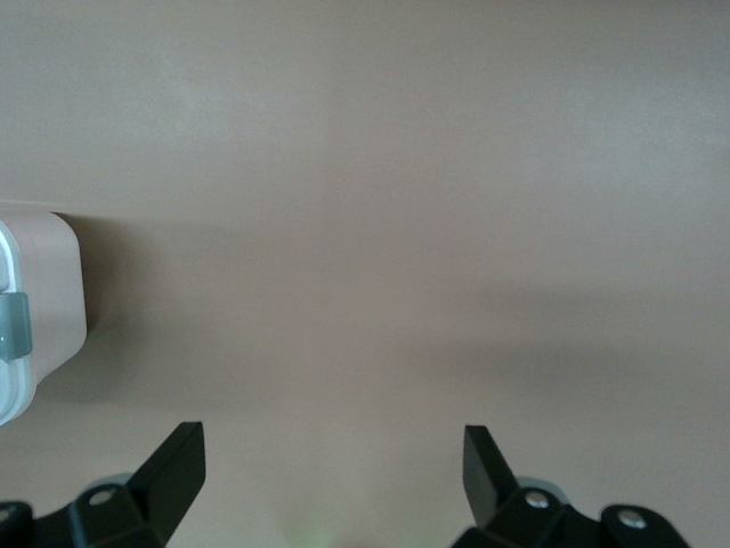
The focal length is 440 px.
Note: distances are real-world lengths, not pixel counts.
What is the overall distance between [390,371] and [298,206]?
0.816ft

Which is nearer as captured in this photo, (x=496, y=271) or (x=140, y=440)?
(x=496, y=271)

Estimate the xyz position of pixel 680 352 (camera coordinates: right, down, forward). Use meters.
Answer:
(0.417, 0.102, 0.584)

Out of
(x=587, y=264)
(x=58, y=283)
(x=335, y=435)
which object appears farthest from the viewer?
(x=335, y=435)

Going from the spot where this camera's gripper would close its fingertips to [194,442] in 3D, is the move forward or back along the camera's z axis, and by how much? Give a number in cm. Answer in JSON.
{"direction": "back", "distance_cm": 2.2}

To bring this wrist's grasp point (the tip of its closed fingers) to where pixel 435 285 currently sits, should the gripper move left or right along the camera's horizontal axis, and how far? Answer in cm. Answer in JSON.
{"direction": "right", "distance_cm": 9.7}

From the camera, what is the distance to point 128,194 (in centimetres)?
54.6

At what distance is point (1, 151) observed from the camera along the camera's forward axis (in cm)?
53.6

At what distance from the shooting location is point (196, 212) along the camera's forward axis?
1.807 ft

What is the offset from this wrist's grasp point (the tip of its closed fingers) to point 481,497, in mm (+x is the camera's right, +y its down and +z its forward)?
(43, 3, -40)

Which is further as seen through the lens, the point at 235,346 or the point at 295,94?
the point at 235,346

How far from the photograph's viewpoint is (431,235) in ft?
1.819

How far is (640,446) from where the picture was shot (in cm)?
61.3

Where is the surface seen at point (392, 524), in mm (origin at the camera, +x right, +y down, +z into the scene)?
(37, 366, 645)

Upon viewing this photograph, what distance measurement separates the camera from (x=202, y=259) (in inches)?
22.17

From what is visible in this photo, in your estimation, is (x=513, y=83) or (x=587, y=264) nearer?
(x=513, y=83)

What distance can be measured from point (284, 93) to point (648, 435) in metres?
0.663

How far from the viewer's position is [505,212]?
0.548 metres

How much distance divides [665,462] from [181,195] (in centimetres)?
74.9

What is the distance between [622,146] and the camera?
1.738 ft

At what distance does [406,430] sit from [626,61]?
0.538 metres

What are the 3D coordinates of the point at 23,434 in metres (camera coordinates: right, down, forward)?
(-0.486, 0.224, 0.617)

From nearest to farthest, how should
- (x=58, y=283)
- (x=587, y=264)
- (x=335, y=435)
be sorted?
(x=58, y=283)
(x=587, y=264)
(x=335, y=435)

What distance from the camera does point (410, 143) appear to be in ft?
1.743

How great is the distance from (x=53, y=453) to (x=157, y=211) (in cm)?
38.9

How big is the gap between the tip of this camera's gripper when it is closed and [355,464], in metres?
0.504

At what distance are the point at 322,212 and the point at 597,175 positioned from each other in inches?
13.41
